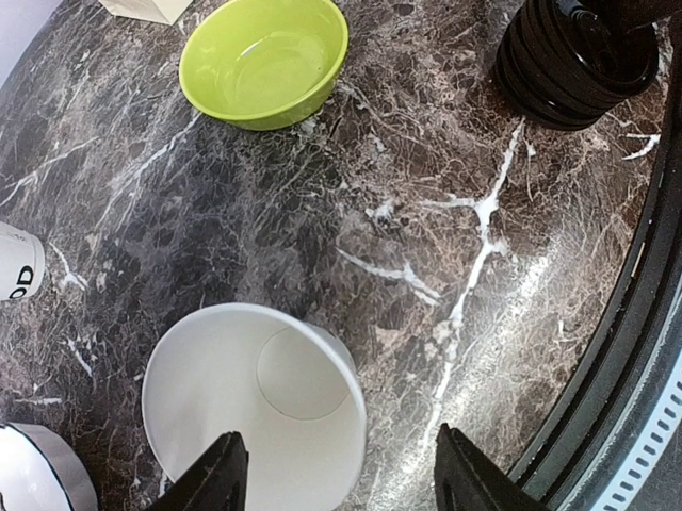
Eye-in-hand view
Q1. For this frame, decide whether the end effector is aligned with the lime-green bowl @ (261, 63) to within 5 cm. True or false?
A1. false

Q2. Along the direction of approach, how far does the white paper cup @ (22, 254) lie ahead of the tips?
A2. 15.3 cm

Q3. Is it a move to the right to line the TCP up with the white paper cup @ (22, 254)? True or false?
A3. false

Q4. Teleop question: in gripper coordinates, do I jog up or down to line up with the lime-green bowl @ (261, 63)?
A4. up

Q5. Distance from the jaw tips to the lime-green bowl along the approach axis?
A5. 21.8 cm

